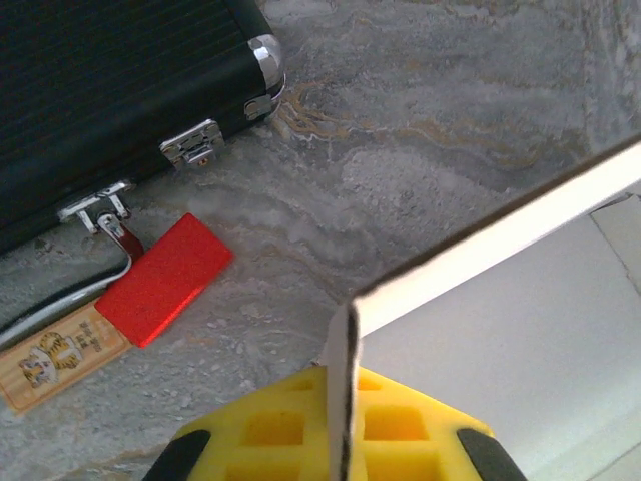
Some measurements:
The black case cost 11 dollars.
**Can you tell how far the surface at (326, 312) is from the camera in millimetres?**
220

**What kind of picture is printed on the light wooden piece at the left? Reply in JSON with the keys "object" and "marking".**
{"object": "light wooden piece", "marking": "cartoon tiger-like animals"}

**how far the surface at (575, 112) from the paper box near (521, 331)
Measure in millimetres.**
146

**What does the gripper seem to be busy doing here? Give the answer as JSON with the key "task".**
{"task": "gripping the edge of a white cardboard box, perhaps to move it"}

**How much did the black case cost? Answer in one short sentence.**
The black case cost 11 dollars.

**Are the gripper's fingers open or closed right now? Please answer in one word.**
Closed

